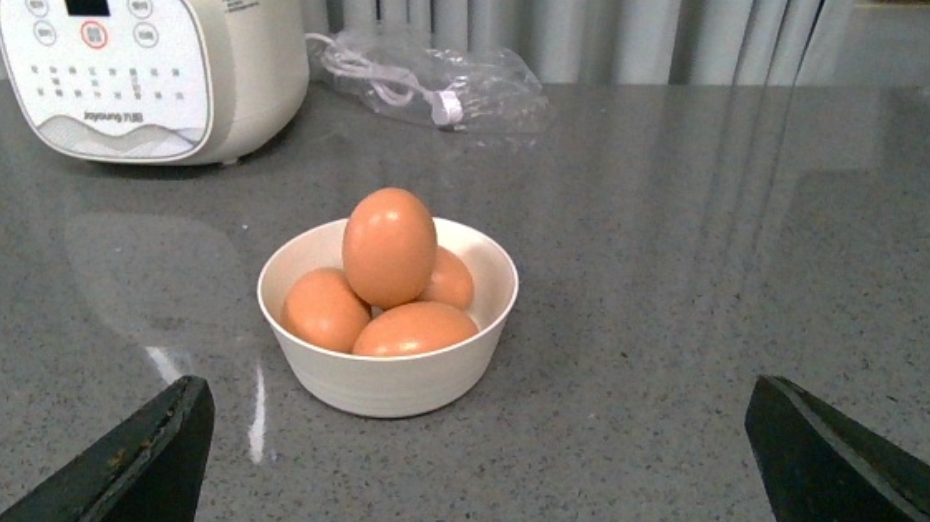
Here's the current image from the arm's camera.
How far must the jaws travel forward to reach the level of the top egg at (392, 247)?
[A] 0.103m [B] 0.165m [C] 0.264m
[B] 0.165m

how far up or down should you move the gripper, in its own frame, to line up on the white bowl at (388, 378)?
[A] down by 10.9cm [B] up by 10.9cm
[A] down by 10.9cm

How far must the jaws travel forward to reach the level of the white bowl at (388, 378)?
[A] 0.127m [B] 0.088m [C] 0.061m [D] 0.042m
[A] 0.127m

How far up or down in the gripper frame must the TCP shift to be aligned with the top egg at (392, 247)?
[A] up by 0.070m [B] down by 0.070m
[B] down by 0.070m

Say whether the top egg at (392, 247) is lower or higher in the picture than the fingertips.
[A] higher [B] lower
[A] higher

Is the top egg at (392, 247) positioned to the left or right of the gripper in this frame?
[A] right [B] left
[B] left

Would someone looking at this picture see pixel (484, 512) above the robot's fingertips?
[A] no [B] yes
[A] no

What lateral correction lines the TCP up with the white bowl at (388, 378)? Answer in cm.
left by 1.8cm

